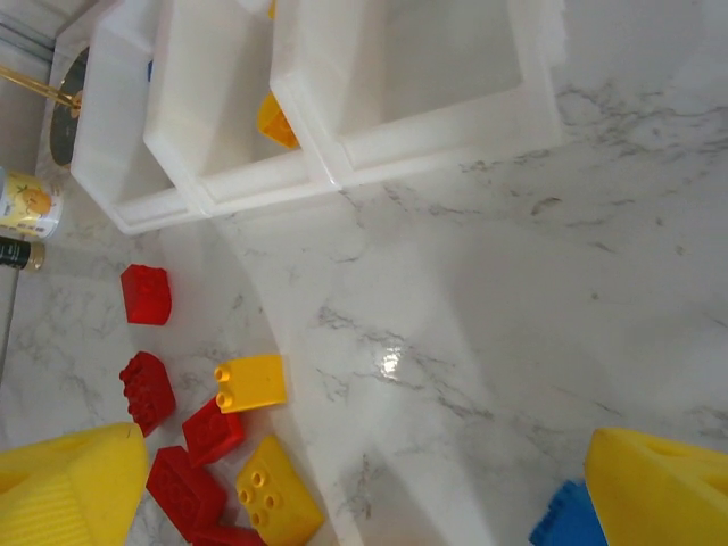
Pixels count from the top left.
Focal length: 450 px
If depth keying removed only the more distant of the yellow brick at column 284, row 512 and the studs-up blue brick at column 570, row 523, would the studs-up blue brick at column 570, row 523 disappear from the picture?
no
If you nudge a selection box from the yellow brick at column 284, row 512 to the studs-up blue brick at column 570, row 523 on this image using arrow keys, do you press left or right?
right
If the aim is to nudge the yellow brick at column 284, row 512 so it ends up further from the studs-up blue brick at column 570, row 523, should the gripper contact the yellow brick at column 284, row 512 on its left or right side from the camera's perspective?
right
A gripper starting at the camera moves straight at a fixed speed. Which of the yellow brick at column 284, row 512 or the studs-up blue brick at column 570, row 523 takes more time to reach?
the yellow brick
